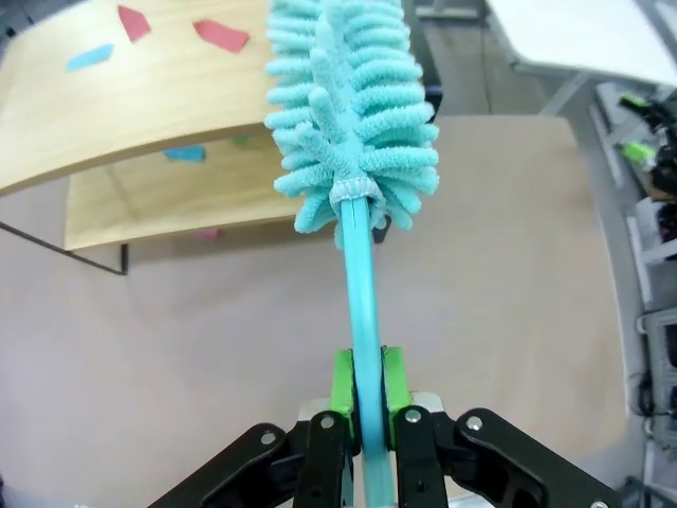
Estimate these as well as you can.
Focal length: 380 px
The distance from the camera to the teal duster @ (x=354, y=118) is 13.0 cm.
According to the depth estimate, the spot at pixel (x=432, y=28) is 164.1 cm from the camera.
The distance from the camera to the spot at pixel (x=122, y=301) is 53.0 cm.
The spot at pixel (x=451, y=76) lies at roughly 157.0 cm from the camera.
